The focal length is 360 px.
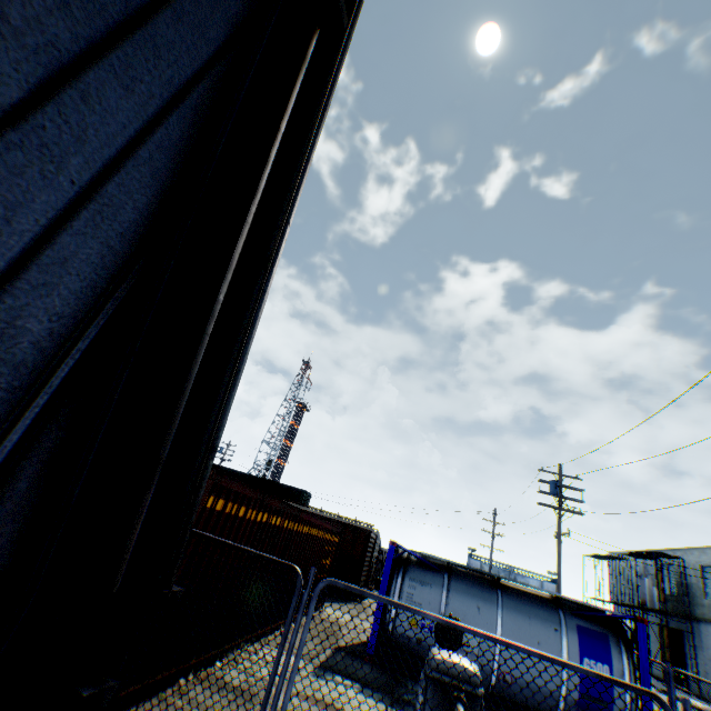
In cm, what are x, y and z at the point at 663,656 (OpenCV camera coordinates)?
(2314, 2256, 2669)

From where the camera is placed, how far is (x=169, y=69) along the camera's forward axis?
2.01 metres

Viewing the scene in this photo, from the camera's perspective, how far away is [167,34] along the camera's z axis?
1961 millimetres

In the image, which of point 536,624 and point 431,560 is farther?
point 431,560

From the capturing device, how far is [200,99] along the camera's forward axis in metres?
2.26

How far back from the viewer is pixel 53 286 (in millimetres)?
1634

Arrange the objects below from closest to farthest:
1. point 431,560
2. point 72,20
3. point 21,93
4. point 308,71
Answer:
point 21,93 < point 72,20 < point 308,71 < point 431,560

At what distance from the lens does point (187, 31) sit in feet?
6.82

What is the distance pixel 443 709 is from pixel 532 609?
5.57 m

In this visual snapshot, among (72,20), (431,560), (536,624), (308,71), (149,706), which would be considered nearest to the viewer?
(72,20)

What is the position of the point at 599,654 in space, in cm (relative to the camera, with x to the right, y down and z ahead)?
(630, 774, 919)

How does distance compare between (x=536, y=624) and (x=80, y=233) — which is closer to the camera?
(x=80, y=233)

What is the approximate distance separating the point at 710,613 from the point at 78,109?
140ft

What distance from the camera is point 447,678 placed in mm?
5988

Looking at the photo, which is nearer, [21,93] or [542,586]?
[21,93]

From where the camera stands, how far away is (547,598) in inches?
407

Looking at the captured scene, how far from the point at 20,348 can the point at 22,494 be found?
2.29 ft

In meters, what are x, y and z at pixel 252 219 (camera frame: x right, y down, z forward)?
(-0.81, -1.07, 2.79)

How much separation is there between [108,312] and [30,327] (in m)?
0.37

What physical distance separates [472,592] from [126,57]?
12790mm

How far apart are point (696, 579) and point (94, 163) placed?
43509mm

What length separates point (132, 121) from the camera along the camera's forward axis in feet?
6.09

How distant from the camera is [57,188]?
158 cm
